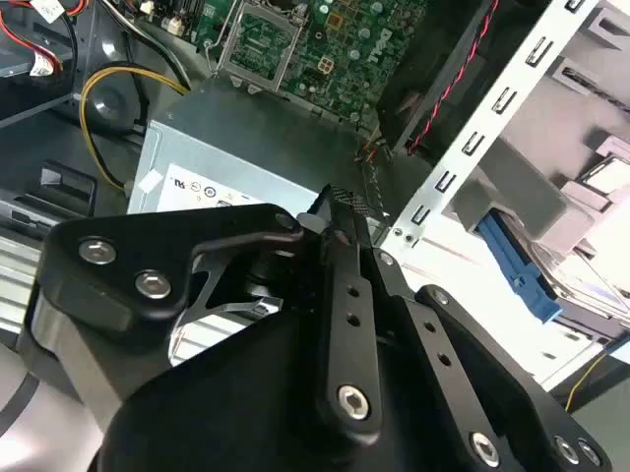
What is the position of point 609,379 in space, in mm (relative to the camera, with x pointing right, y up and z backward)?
(1321, -646, -1718)

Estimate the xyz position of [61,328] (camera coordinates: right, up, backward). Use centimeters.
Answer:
(-4.6, -1.7, -7.1)

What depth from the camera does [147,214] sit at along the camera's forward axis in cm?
9.1

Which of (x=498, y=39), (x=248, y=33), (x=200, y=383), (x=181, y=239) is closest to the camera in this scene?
(x=200, y=383)

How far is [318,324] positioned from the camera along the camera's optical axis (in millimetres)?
82

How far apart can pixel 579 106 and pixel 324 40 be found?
8.82 inches

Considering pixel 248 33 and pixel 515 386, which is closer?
pixel 515 386

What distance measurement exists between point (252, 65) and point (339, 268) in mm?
262

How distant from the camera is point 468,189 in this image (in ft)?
1.23

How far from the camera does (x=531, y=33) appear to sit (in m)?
0.16

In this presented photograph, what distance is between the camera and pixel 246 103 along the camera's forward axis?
279 millimetres

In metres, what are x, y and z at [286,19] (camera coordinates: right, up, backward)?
(-0.020, 0.162, -0.292)

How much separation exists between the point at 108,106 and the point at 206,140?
0.648 feet

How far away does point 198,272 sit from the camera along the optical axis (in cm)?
9.3

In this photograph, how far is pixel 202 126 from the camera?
218mm

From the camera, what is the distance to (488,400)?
9.4 centimetres

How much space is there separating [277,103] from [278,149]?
90 millimetres

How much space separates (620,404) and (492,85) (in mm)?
2105

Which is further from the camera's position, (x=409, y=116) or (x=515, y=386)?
(x=409, y=116)

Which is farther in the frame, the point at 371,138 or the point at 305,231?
the point at 371,138

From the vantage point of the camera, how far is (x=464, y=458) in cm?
6.1

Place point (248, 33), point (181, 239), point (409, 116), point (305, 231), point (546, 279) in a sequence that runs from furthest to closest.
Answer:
1. point (248, 33)
2. point (546, 279)
3. point (409, 116)
4. point (305, 231)
5. point (181, 239)

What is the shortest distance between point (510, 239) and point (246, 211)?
272 millimetres
